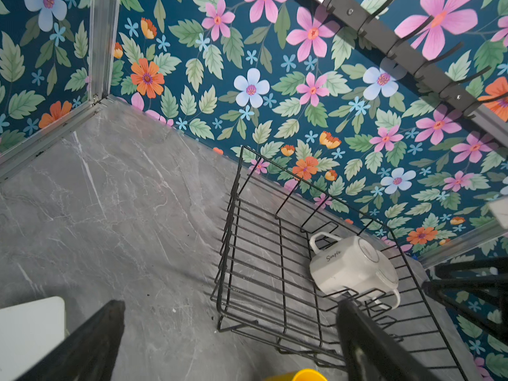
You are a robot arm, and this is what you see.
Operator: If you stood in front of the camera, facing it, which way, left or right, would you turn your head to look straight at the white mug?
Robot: left
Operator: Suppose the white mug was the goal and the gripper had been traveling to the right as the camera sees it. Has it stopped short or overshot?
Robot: stopped short
